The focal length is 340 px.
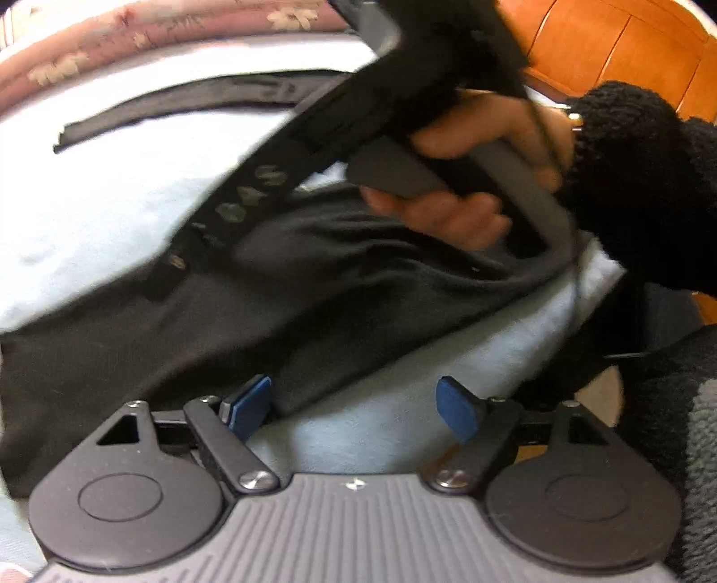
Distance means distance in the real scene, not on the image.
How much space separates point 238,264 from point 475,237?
14.4 cm

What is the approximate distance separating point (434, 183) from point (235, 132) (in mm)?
266

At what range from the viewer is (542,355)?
0.209 meters

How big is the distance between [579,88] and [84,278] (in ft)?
3.990

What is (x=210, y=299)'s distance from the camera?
0.187 m

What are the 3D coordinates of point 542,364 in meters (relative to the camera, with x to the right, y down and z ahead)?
(0.133, 0.043, 0.209)

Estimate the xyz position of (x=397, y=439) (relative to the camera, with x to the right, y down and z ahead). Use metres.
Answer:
(0.022, 0.070, 0.162)

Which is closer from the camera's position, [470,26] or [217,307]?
[470,26]

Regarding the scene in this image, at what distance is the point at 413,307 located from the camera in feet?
0.682

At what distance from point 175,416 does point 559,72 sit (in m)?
1.226

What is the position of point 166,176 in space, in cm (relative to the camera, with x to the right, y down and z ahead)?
(-16.9, -11.4, 25.0)

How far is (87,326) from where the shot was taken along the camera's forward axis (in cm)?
15.8

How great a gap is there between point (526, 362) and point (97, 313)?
0.922 ft

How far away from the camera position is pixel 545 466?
0.197 feet

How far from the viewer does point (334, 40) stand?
730 mm

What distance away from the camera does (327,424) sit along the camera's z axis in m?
0.160

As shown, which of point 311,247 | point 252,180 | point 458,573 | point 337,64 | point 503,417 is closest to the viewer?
point 458,573

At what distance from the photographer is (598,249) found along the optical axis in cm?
30.5

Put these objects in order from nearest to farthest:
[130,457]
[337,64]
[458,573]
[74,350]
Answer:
[458,573]
[130,457]
[74,350]
[337,64]

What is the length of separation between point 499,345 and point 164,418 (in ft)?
0.640

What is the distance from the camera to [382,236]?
237mm

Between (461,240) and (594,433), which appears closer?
(594,433)

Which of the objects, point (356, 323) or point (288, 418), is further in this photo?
point (356, 323)
